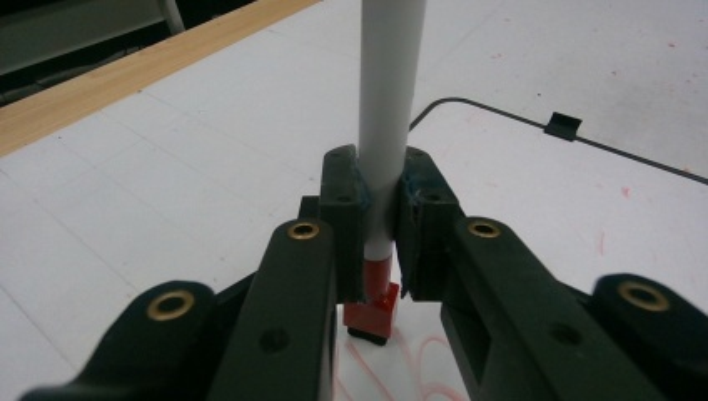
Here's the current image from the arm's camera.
between the surface at <596, 296> and the surface at <566, 213> which is further from camera Answer: The surface at <566, 213>.
Seen from the camera, which is farther off, the surface at <493, 244> or the whiteboard at pixel <536, 208>? Answer: The whiteboard at pixel <536, 208>.
Where along the depth axis is the marker at pixel <388, 101>, counting from the camera, in centimeters? Answer: 8.4 centimetres.
What distance is the surface at <279, 167> from the camera at, in centimeters? Answer: 19.3 centimetres.
